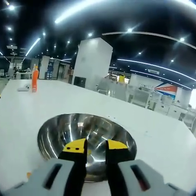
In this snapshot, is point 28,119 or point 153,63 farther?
point 153,63

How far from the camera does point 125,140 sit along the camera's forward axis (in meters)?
0.17

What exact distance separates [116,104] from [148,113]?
33.5 cm

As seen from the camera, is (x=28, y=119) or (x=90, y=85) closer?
(x=28, y=119)

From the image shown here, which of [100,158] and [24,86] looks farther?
[24,86]

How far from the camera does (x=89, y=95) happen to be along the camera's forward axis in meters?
0.94

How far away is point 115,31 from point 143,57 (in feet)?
7.52

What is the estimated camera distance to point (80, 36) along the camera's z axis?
2980mm

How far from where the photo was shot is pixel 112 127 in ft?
0.70

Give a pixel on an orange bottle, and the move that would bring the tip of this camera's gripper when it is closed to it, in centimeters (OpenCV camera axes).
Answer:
(34, 80), offset (-55.0, -21.0, 45.9)

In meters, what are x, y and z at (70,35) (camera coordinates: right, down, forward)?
(-1.171, -2.763, 2.918)

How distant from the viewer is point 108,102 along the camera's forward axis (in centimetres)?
82.7

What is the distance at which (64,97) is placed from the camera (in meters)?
0.67

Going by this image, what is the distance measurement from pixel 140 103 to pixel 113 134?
2.13 m

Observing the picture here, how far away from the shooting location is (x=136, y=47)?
310.0cm

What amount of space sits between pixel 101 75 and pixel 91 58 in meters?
0.80

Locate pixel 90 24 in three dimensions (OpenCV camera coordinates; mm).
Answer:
(-236, -2513, 2130)

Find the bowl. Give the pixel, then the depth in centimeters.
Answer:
(83,134), 20.2 centimeters

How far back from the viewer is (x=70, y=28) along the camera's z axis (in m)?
2.42
